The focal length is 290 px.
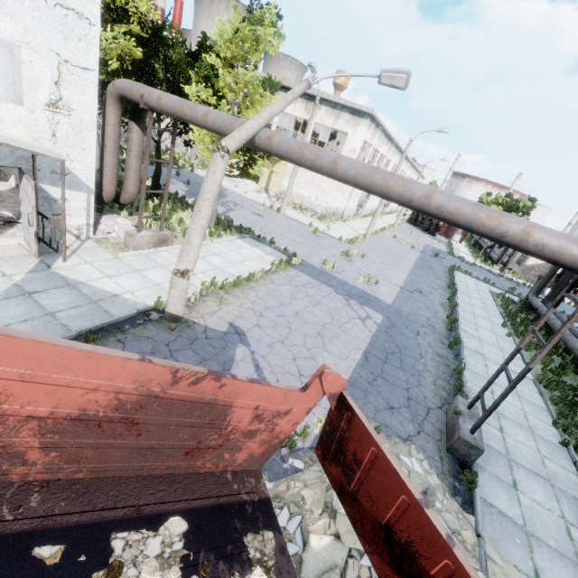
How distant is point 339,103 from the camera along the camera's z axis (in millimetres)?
26281

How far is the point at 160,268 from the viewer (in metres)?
10.3

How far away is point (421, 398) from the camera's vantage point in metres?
8.60

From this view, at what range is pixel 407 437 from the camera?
7.08 metres

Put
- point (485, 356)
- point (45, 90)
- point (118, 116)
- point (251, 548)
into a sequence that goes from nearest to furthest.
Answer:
point (251, 548)
point (45, 90)
point (118, 116)
point (485, 356)

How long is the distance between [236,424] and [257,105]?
13397 mm

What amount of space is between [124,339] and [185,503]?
5.07m

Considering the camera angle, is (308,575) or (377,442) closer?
(377,442)

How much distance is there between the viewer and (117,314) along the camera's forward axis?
7.58m

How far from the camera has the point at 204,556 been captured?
2.61m

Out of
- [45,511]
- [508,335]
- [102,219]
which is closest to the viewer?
[45,511]

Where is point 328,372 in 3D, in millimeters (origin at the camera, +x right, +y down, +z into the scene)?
(433, 921, 3188)

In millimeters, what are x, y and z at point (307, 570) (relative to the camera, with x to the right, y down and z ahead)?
(239, 3631, 3730)

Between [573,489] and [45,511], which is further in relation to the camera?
[573,489]

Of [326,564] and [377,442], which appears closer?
[377,442]

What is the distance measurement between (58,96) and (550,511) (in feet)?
53.3

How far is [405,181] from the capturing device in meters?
6.20

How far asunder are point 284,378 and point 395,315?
26.0 ft

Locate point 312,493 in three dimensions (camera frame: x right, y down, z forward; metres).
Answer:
(0.38, 3.28, 4.63)

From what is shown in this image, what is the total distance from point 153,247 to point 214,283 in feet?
11.3

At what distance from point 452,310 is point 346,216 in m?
20.3

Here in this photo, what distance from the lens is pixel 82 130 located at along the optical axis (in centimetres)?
896

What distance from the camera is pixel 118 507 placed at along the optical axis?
251 centimetres
